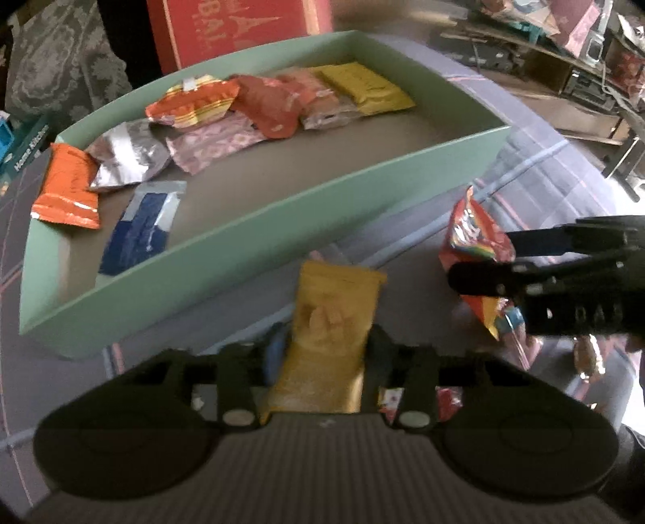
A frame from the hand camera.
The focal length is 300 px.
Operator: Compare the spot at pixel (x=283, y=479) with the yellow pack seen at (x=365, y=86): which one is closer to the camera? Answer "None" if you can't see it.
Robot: The spot at pixel (x=283, y=479) is nearer the lens.
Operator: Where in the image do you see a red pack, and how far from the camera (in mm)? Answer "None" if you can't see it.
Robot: (x=270, y=105), 261mm
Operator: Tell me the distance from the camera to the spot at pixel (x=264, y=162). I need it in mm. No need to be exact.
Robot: I'd say 241mm.
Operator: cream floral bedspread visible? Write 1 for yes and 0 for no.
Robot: 0
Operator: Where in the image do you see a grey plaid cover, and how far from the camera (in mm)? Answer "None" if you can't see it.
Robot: (x=544, y=161), 265mm
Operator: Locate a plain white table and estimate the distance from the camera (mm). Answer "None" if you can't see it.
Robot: None
